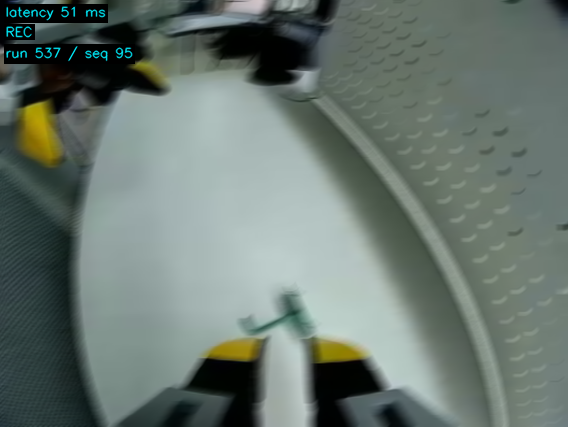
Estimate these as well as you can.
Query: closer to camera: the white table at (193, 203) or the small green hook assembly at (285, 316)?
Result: the small green hook assembly
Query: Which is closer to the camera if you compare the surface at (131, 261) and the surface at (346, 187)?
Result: the surface at (131, 261)
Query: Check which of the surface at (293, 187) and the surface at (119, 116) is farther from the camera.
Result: the surface at (119, 116)
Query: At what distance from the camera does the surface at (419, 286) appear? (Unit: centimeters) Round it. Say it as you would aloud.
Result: nineteen centimetres
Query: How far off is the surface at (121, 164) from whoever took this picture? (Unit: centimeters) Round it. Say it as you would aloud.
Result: twenty-two centimetres
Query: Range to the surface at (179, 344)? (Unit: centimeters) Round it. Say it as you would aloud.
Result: thirteen centimetres
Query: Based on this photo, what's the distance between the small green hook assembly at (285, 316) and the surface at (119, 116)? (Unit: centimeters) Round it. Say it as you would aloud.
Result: thirty-nine centimetres
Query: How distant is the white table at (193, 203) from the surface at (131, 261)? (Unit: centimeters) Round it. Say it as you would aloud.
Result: eight centimetres
